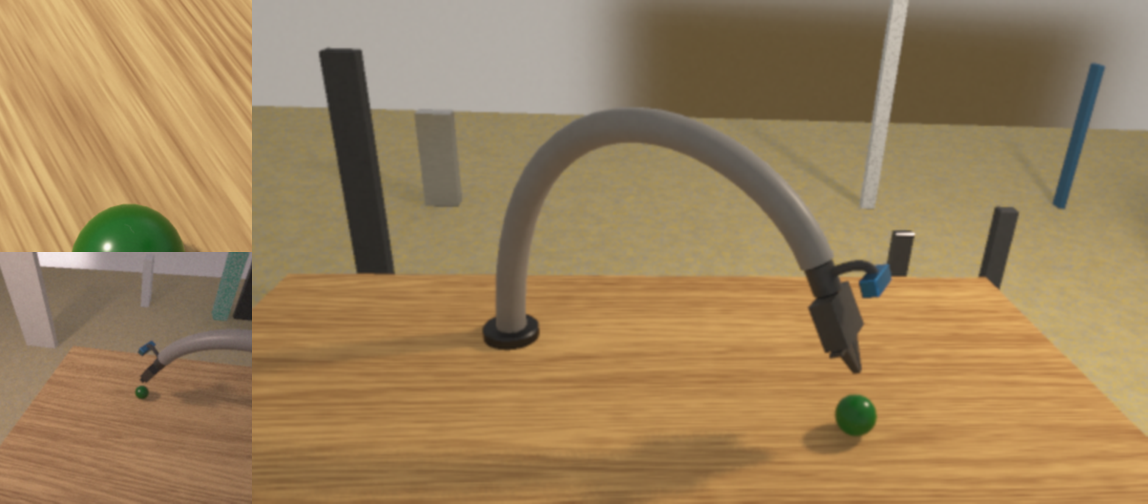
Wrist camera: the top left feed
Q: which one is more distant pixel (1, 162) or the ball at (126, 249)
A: pixel (1, 162)
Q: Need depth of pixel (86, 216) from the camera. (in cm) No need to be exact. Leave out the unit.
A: 22
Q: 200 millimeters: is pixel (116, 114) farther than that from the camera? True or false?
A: True.
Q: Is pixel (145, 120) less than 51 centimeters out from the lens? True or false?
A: True.
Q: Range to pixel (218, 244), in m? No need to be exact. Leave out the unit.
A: 0.21
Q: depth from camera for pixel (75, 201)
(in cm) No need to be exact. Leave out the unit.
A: 22
